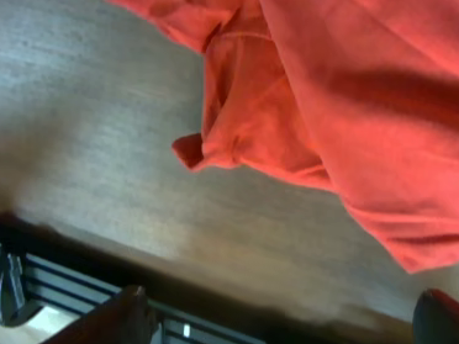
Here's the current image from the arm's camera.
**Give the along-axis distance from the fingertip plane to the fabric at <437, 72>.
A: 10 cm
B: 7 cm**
A

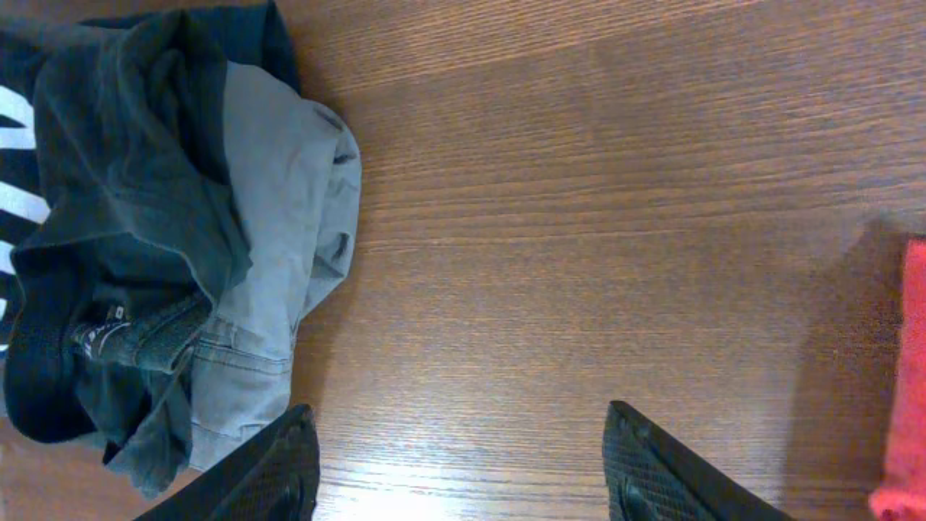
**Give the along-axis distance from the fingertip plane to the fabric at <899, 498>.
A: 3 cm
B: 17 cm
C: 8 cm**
C

